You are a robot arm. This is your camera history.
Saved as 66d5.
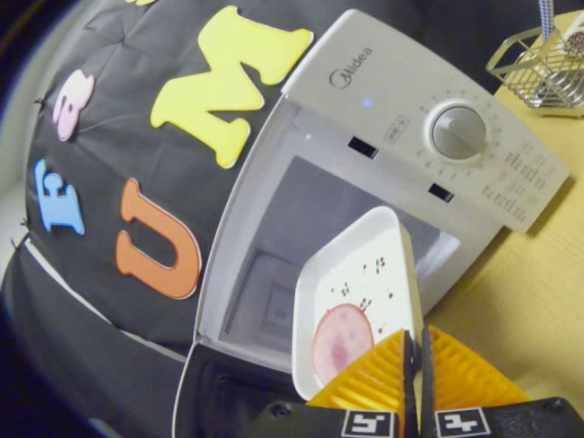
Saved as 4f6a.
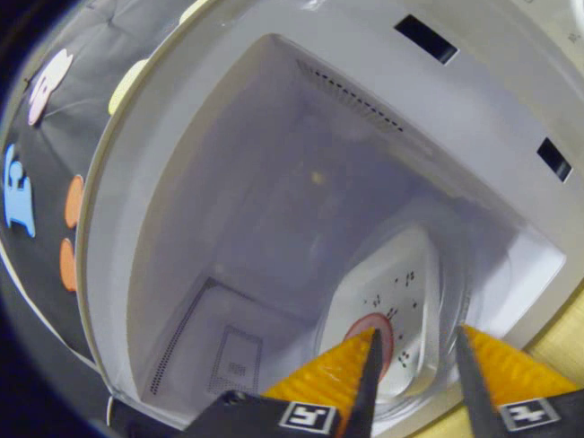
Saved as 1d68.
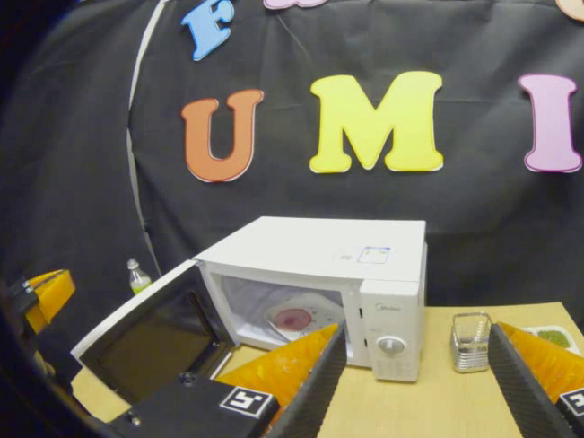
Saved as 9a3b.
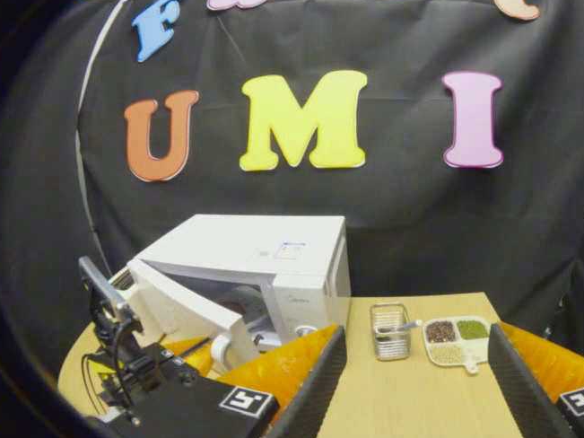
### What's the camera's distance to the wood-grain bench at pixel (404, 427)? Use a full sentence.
From the viewpoint of this photo, the wood-grain bench at pixel (404, 427) is 33.0 centimeters away.

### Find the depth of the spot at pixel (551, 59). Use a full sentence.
The camera sees the spot at pixel (551, 59) at a depth of 43.7 centimeters.

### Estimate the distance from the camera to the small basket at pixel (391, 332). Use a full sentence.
The camera depth at the small basket at pixel (391, 332) is 52.7 centimeters.

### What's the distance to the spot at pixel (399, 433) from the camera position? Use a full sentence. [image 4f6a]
The z-distance from the camera to the spot at pixel (399, 433) is 14.7 centimeters.

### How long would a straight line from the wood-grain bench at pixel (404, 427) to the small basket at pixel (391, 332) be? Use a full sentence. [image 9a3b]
The estimated distance from the small basket at pixel (391, 332) to the wood-grain bench at pixel (404, 427) is 23.8 centimeters.

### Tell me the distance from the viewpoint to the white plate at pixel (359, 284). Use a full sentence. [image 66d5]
The distance from the camera to the white plate at pixel (359, 284) is 21.7 centimeters.

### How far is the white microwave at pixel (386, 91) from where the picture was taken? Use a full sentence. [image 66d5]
In camera coordinates, the white microwave at pixel (386, 91) has a depth of 15.8 centimeters.

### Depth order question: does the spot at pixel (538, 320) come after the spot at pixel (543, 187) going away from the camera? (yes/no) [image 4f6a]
Yes.

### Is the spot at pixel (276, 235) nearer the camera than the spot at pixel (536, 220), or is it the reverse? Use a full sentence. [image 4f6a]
Looking at the spot at pixel (276, 235) and the spot at pixel (536, 220), what sits nearer the lens is the spot at pixel (536, 220).

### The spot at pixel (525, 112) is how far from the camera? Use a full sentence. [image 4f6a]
Seen from the camera, the spot at pixel (525, 112) lies at a depth of 7.6 centimeters.

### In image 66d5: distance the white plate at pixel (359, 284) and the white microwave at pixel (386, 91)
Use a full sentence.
In the real scene, the white plate at pixel (359, 284) and the white microwave at pixel (386, 91) are separated by 16.2 centimeters, point to point.

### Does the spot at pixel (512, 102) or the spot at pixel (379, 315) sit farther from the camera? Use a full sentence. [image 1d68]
Between the spot at pixel (379, 315) and the spot at pixel (512, 102), the one that lies farther from the camera is the spot at pixel (512, 102).

